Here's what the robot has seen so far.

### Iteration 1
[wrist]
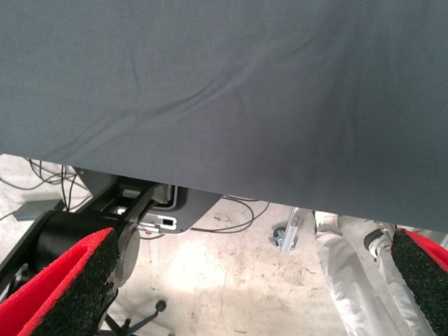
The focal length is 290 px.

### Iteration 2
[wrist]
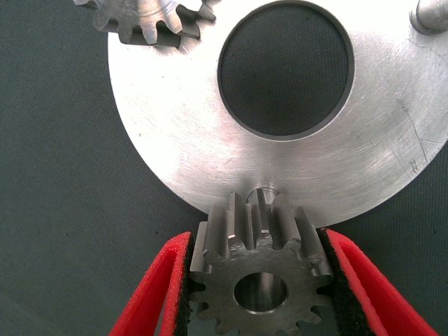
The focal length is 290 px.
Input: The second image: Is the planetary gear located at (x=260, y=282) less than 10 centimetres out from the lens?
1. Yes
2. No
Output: 1. Yes
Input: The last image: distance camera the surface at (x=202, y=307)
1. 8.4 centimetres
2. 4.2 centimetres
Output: 1. 8.4 centimetres
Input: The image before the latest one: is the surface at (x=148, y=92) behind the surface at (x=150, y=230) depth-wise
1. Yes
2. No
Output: 2. No
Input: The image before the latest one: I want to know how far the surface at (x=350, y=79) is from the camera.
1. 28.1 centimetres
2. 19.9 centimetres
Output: 2. 19.9 centimetres
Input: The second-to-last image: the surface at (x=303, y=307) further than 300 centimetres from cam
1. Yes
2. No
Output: 2. No
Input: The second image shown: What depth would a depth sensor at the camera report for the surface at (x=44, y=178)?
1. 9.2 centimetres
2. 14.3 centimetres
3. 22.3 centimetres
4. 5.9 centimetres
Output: 2. 14.3 centimetres
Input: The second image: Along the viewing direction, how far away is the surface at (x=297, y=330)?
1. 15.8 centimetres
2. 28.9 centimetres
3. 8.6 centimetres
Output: 3. 8.6 centimetres
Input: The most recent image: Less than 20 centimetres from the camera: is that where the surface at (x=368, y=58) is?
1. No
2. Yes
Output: 2. Yes
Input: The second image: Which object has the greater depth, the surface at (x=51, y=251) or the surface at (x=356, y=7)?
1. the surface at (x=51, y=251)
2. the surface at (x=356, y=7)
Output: 1. the surface at (x=51, y=251)
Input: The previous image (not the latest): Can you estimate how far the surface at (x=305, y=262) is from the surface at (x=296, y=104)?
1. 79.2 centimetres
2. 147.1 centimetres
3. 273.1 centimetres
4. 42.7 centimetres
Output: 2. 147.1 centimetres
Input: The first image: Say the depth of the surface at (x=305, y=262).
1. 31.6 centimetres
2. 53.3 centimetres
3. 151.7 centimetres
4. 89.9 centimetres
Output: 3. 151.7 centimetres
